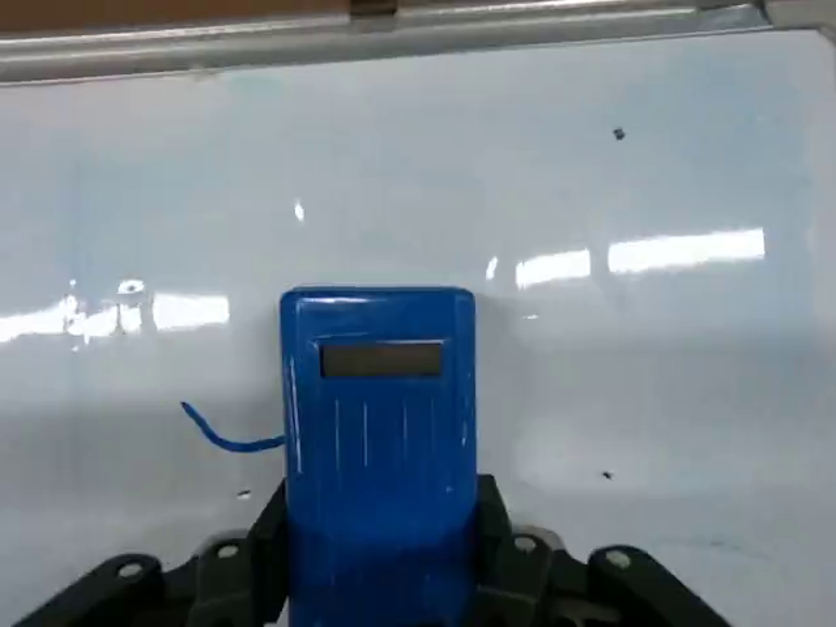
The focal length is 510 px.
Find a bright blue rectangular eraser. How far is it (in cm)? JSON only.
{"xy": [379, 359], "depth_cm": 12.3}
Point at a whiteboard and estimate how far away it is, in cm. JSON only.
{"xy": [628, 199], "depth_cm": 17.0}
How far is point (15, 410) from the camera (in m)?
0.17
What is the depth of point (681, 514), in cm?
16.4
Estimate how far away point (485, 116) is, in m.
0.17
